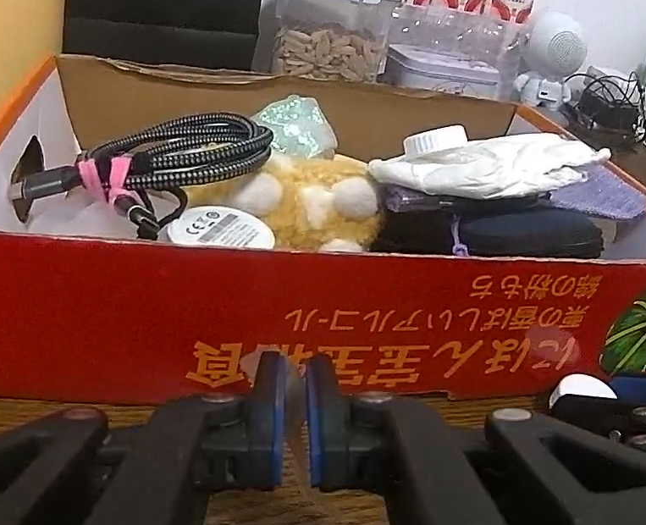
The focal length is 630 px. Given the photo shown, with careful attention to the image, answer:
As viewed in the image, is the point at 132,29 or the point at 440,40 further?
the point at 440,40

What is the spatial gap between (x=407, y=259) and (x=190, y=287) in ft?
0.23

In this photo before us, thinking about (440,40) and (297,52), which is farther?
(440,40)

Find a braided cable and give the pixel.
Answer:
[175, 147]

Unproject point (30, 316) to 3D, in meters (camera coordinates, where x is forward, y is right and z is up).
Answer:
(0.187, -0.093, -0.018)

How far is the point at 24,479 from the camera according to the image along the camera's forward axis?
0.235 feet

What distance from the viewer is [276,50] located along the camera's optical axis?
55.2cm

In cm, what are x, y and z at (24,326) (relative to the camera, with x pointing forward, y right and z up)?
(18.9, -9.6, -2.2)

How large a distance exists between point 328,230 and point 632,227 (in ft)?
0.55

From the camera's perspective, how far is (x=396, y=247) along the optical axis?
0.32 metres

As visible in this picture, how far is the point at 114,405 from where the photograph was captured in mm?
217

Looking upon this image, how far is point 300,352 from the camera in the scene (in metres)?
0.22

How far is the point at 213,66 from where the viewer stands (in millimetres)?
548

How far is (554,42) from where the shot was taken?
668mm

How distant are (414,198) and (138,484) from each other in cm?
23.1

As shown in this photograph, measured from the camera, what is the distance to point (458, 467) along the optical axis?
8.1 centimetres

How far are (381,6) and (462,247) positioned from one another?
0.34 metres

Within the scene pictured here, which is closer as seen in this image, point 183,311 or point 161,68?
point 183,311
